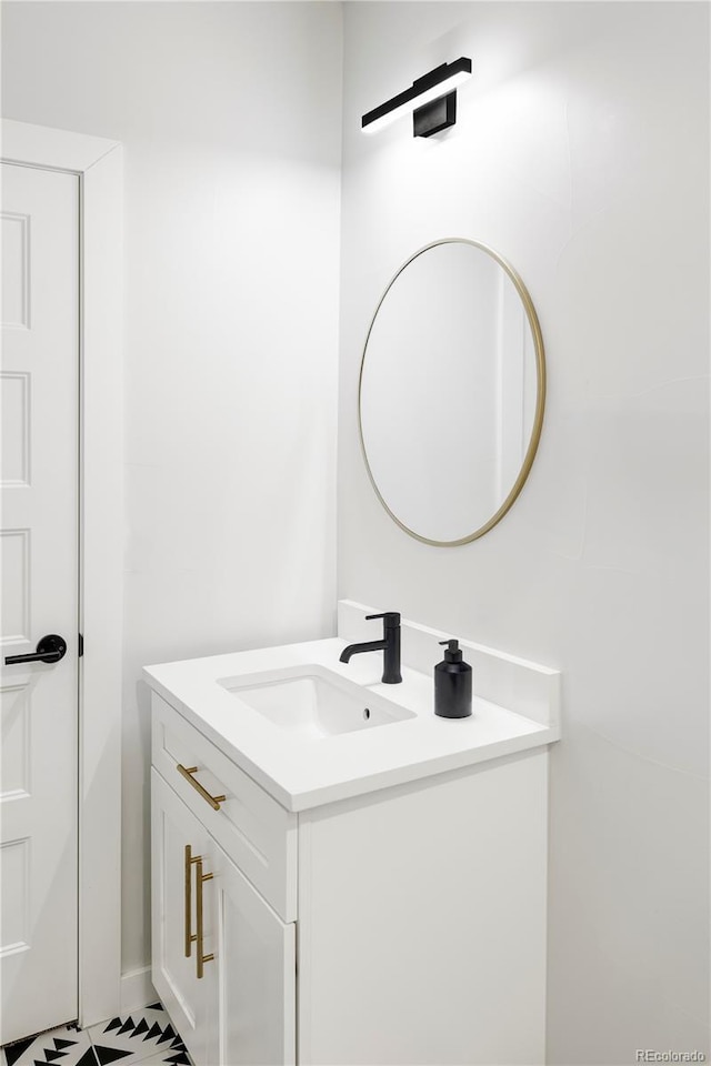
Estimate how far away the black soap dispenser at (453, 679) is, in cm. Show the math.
Edges: (453, 639), (453, 719)
Real span ≈ 15.4 cm
Apparent span = 719 − 639 = 80 px
Focal length ≈ 750 px
Distance = focal length × real span / apparent span = 750 × 15.4 / 80 = 144.4 cm
